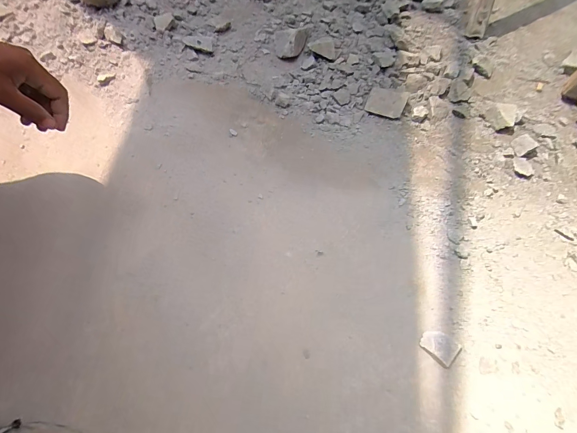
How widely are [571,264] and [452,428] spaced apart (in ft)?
1.180

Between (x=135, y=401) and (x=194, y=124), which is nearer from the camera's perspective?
(x=135, y=401)

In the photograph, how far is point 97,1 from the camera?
80.4 cm

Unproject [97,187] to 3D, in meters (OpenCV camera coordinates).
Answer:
(-0.343, -0.052, 0.590)

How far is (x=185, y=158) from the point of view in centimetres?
62.4

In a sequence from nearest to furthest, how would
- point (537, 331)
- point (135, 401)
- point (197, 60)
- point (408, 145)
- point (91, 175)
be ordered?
point (135, 401) < point (537, 331) < point (91, 175) < point (408, 145) < point (197, 60)

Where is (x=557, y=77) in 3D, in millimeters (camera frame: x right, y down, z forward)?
(654, -338, 796)

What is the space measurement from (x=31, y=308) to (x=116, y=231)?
0.160 m

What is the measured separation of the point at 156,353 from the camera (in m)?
0.471

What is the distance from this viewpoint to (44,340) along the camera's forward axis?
0.466 meters

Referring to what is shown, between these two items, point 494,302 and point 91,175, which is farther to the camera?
point 91,175

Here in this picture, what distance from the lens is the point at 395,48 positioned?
2.621ft

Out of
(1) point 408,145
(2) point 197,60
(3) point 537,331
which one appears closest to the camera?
(3) point 537,331

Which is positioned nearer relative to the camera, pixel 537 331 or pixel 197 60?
pixel 537 331

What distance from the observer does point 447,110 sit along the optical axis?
2.343 ft

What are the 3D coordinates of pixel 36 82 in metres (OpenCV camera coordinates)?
(-0.291, -0.155, 0.378)

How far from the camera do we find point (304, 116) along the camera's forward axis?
683mm

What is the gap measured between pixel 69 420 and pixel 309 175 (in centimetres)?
50.7

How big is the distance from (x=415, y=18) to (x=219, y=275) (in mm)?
840

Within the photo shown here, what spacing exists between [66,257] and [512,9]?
1254mm

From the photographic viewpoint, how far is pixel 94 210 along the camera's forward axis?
1.845 feet

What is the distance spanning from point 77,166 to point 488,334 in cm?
76.0

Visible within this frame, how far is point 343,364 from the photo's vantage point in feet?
1.561
